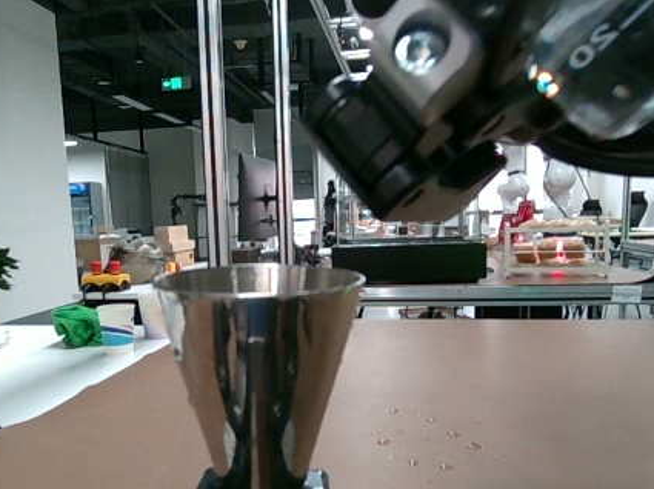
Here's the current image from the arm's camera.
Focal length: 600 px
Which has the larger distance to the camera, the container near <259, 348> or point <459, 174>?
Point <459, 174>
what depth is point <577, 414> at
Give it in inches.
25.4 inches
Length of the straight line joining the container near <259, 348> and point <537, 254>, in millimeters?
2092 millimeters
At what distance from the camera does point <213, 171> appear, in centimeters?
125.4 centimeters
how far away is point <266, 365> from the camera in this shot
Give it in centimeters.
11.2 centimeters
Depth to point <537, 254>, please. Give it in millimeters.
2070 millimeters
